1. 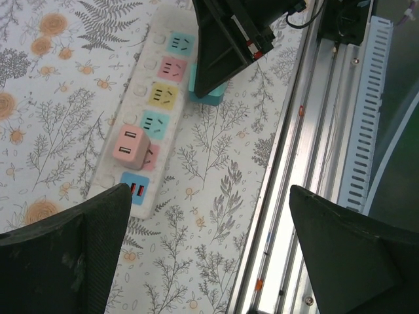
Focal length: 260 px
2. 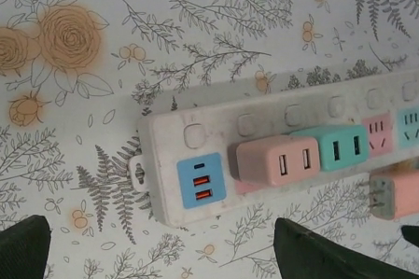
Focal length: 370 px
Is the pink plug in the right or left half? Right
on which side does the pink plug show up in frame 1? Left
